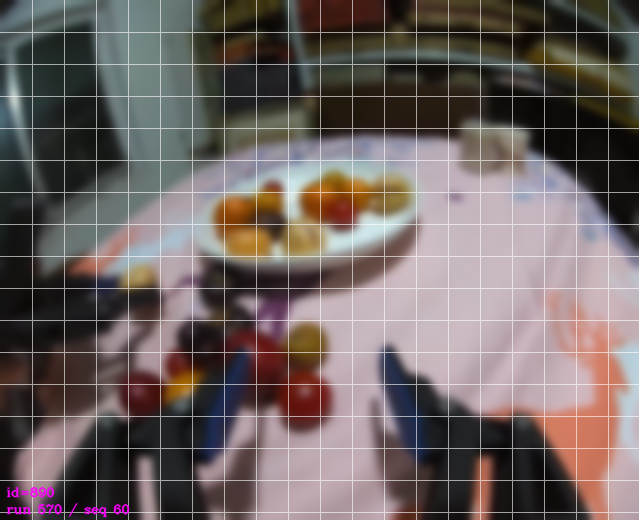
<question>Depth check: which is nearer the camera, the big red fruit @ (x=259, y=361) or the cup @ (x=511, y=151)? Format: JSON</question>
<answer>{"estimate": "big red fruit"}</answer>
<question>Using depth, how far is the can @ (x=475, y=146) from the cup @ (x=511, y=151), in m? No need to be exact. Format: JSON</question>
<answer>{"estimate_m": 0.07}</answer>
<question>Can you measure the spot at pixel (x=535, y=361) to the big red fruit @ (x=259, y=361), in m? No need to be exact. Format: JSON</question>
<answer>{"estimate_m": 0.17}</answer>
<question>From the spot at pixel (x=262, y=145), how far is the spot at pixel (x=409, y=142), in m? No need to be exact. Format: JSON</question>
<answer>{"estimate_m": 0.41}</answer>
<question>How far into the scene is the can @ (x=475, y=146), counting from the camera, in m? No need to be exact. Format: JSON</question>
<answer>{"estimate_m": 0.38}</answer>
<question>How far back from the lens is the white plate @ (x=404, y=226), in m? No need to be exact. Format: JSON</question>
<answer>{"estimate_m": 0.22}</answer>
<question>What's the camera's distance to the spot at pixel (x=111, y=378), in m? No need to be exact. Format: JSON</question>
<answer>{"estimate_m": 0.17}</answer>
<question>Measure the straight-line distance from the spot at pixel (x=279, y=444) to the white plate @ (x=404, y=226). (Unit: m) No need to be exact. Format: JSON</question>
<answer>{"estimate_m": 0.18}</answer>
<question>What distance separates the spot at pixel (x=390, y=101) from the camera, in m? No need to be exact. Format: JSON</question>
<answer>{"estimate_m": 1.14}</answer>
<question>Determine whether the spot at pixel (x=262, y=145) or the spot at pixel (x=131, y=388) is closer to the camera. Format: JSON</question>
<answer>{"estimate": "spot at pixel (x=131, y=388)"}</answer>
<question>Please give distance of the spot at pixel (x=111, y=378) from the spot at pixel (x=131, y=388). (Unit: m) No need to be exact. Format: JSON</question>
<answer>{"estimate_m": 0.08}</answer>
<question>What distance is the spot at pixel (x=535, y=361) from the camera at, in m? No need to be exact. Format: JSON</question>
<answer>{"estimate_m": 0.12}</answer>
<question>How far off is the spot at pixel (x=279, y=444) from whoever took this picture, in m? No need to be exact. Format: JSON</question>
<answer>{"estimate_m": 0.13}</answer>
